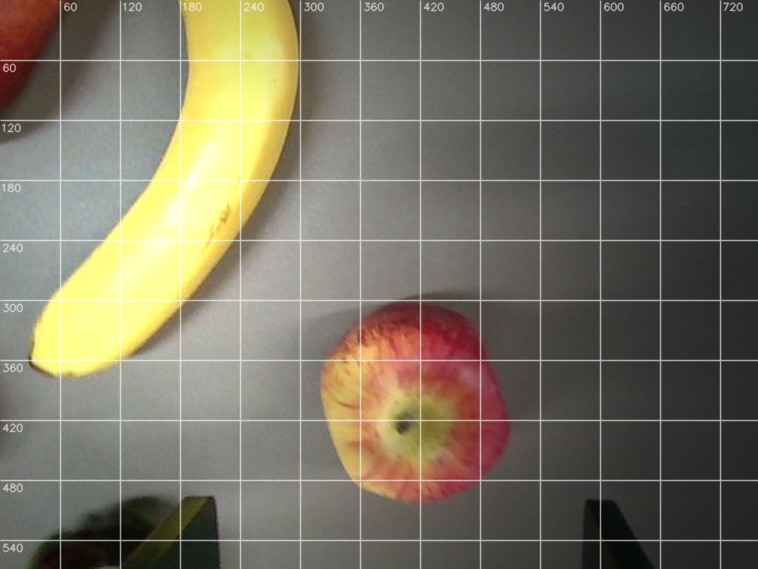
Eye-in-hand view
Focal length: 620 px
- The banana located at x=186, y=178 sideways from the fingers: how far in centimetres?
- left by 7.9 centimeters
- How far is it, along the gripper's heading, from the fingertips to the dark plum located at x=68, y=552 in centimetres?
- 7.8 centimeters
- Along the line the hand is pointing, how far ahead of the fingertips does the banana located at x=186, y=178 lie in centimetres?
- 6.2 centimeters
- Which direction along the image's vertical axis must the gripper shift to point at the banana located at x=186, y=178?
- up
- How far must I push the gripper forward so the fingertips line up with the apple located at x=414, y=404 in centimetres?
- 5.3 centimeters
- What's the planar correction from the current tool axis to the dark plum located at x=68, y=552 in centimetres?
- left by 13.8 centimeters and down by 4.6 centimeters
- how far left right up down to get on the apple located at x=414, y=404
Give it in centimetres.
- right by 0.2 centimeters and up by 2.1 centimeters
